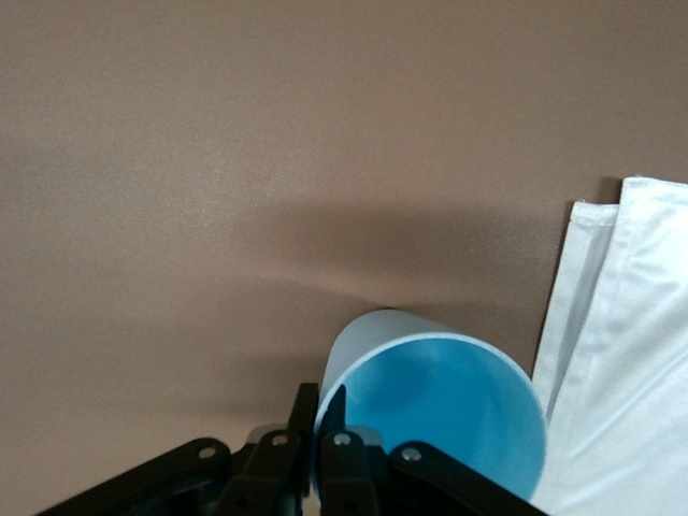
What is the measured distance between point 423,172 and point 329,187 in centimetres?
4.6

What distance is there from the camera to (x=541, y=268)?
0.684ft

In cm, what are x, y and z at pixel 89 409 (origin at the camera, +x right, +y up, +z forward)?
(-13.0, -7.4, 20.9)

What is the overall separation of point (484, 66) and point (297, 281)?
136 mm

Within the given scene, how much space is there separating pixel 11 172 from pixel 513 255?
245mm

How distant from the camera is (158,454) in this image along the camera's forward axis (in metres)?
0.21

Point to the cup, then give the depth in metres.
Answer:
(430, 414), 0.199 metres

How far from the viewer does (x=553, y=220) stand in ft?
0.68

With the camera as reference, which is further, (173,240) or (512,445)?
(173,240)

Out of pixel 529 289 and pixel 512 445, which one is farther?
pixel 529 289

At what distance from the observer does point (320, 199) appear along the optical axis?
0.20m

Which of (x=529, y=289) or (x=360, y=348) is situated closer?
(x=360, y=348)

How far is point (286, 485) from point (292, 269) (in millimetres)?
117

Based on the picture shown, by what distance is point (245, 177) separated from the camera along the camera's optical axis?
0.653 feet

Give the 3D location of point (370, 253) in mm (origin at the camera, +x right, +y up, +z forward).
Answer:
(11, 5, 205)

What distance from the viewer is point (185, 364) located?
0.21 meters

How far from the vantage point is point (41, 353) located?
205 mm

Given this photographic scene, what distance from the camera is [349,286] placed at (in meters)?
0.21
